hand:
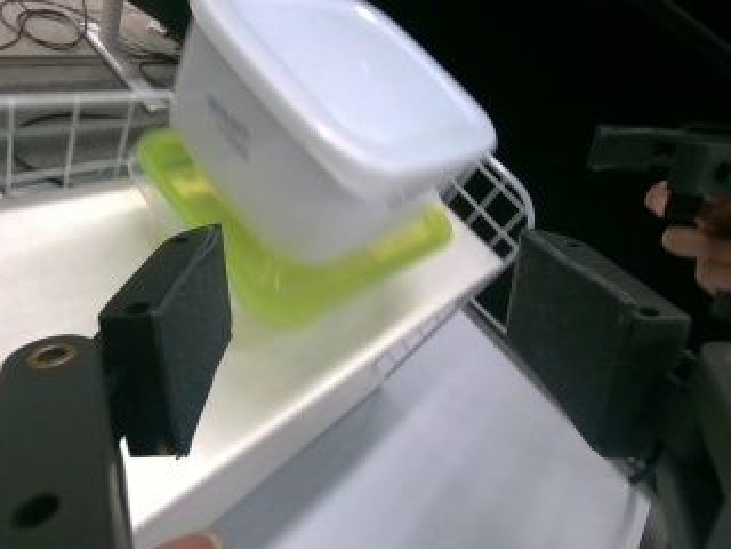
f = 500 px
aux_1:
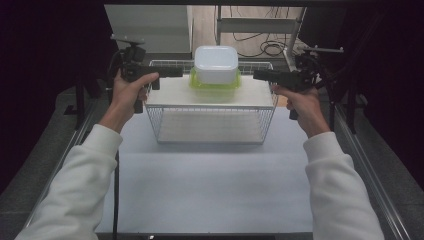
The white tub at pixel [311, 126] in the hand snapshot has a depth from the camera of 0.172 m.
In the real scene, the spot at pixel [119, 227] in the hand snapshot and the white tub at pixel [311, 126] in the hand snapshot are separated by 0.124 m, point to point.
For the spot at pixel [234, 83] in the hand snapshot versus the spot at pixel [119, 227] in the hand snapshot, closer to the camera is the spot at pixel [234, 83] in the hand snapshot.
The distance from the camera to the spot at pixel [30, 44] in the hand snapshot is 1.541 m.
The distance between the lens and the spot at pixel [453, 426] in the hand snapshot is 0.540 m.
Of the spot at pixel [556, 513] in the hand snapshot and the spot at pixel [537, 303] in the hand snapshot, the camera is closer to the spot at pixel [537, 303] in the hand snapshot.
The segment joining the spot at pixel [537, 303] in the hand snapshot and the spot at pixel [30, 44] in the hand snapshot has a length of 1.973 m.
